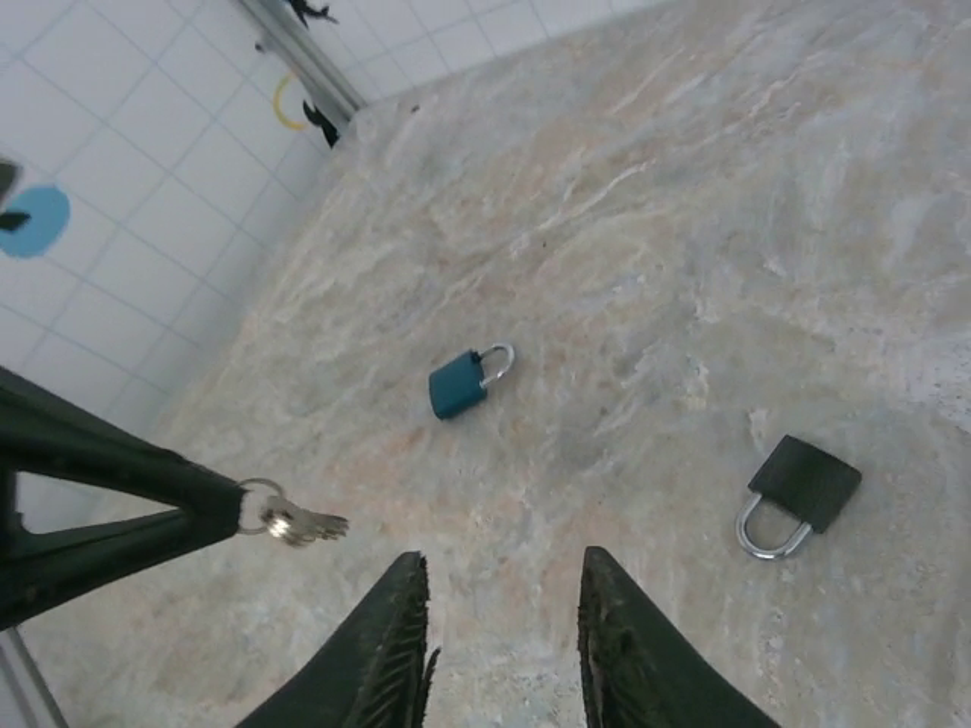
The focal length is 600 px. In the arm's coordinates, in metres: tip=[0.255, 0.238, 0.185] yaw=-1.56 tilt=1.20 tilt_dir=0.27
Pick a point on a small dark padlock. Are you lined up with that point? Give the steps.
Small dark padlock: pixel (804, 481)
Spot straight below the gripper: (775, 718)
Error right in the image ≈ 0.036 m
Error up in the image ≈ 0.078 m
Image right, in the arm's axes = (cos(yaw), sin(yaw)) = (cos(-1.56), sin(-1.56)) = (0.011, -1.000)
Image up, in the arm's axes = (-sin(yaw), cos(yaw)) = (1.000, 0.011)
Move = error right × image right + error up × image up = 0.036 × (0.011, -1.000) + 0.078 × (1.000, 0.011) = (0.078, -0.035) m
Goal = tip + move = (0.255, 0.238) + (0.078, -0.035) = (0.333, 0.203) m
Distance to move = √(0.078² + (-0.035)²) = 0.085 m
Lined up (within 0.02 m)? 0.085 ≥ 0.02, so no
